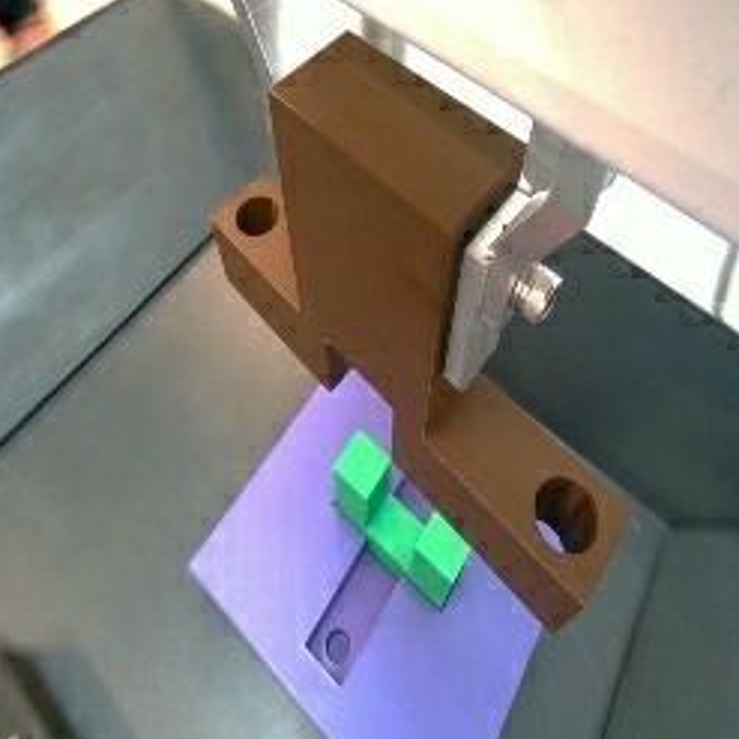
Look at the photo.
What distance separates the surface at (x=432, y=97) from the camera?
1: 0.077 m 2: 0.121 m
2: 0.121 m
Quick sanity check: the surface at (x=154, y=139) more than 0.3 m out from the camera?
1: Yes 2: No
1: Yes
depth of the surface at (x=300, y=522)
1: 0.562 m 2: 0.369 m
2: 0.369 m
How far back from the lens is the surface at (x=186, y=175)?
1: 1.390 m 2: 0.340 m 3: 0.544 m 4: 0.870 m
3: 0.544 m
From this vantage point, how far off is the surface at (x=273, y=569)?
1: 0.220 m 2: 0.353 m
2: 0.353 m
